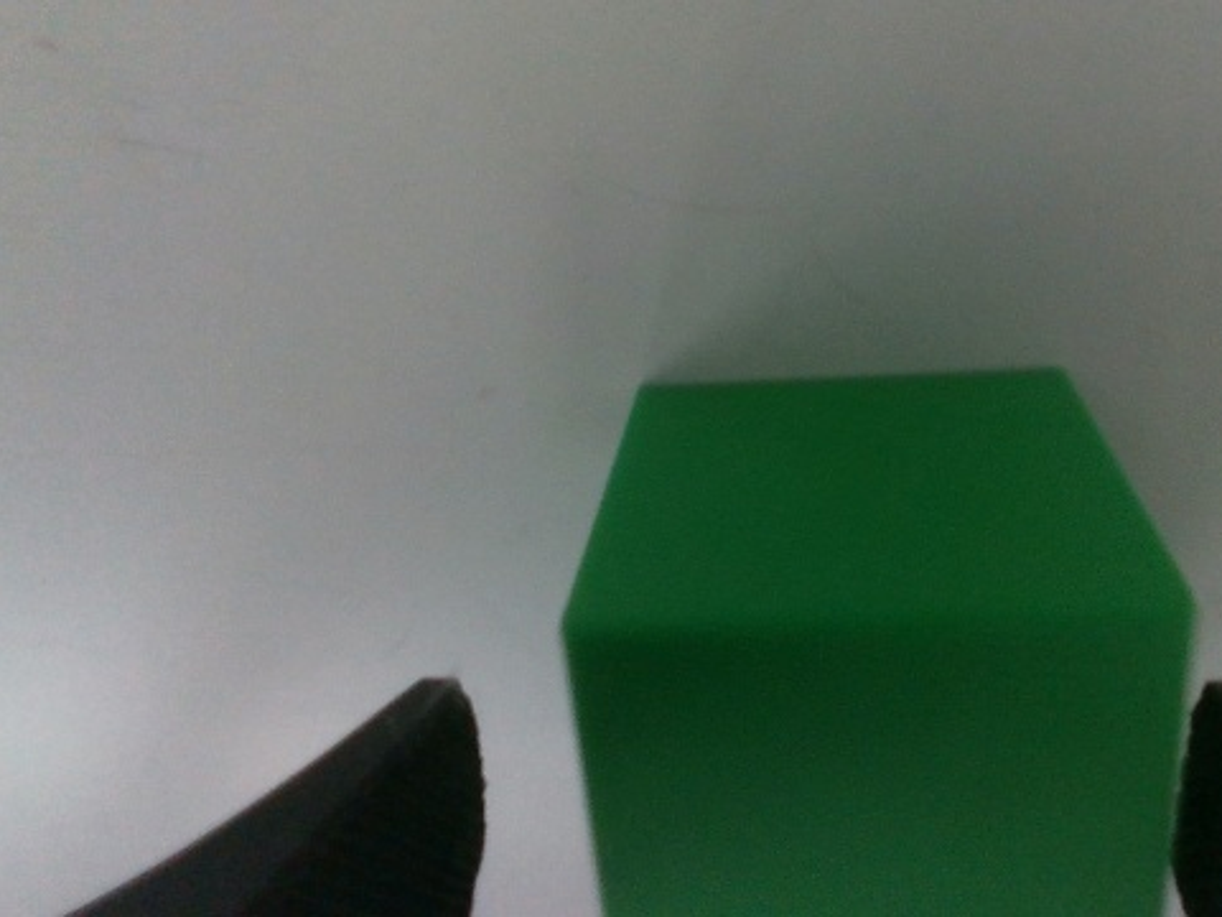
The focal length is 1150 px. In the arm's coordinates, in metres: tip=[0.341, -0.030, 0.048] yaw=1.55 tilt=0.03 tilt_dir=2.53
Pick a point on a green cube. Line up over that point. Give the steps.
Green cube: pixel (871, 638)
Where the gripper would land: (825, 774)
Offset right in the image ≈ 0.001 m
Offset up in the image ≈ 0.026 m
Image right, in the arm's axes = (cos(yaw), sin(yaw)) = (cos(1.55), sin(1.55)) = (0.021, 1.000)
Image up, in the arm's axes = (-sin(yaw), cos(yaw)) = (-1.000, 0.021)
Move = offset right × image right + offset up × image up = 0.001 × (0.021, 1.000) + 0.026 × (-1.000, 0.021) = (-0.026, 0.002) m
Goal = tip + move = (0.341, -0.030) + (-0.026, 0.002) = (0.315, -0.028) m
Distance to move = √((-0.026)² + 0.002²) = 0.026 m
Lined up to begin with (within 0.02 m)? 0.026 ≥ 0.02, so no
